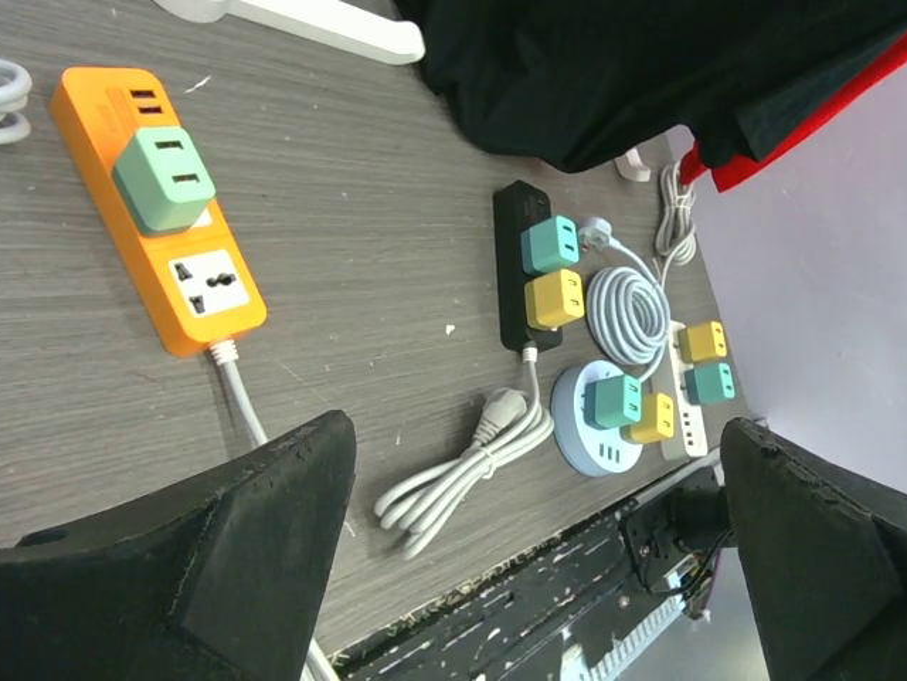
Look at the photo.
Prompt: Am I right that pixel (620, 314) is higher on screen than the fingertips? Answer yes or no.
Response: yes

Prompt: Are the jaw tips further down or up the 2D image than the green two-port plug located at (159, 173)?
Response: down

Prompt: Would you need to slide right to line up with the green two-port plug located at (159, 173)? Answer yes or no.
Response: no

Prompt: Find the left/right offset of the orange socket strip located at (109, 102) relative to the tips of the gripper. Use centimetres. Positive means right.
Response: -23.1

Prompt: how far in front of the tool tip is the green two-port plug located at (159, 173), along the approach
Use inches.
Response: 6.6

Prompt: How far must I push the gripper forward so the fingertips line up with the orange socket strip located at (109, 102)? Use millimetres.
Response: 225

